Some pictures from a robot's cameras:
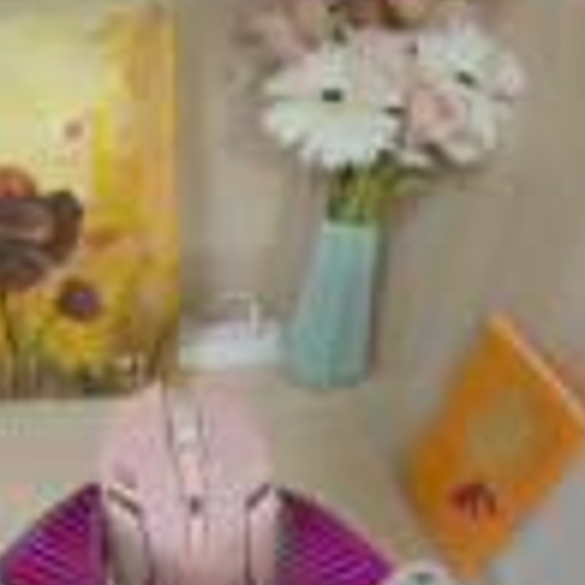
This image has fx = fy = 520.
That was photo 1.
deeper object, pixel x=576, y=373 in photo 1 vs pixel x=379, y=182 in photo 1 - pixel x=379, y=182 in photo 1
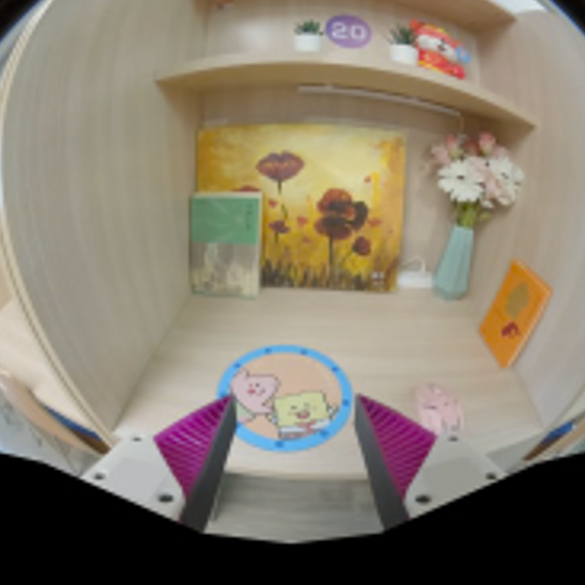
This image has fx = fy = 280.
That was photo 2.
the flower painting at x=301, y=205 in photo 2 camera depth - 619 millimeters
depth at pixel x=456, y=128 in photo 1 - 373 millimeters
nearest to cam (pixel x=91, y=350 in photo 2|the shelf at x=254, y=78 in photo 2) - pixel x=91, y=350 in photo 2
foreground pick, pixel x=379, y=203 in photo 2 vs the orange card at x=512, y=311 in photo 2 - the orange card at x=512, y=311 in photo 2
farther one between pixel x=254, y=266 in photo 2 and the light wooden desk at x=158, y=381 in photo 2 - pixel x=254, y=266 in photo 2
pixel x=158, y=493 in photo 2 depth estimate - 61 millimeters
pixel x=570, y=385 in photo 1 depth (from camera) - 331 millimeters
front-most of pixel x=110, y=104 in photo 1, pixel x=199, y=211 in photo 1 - pixel x=110, y=104 in photo 1
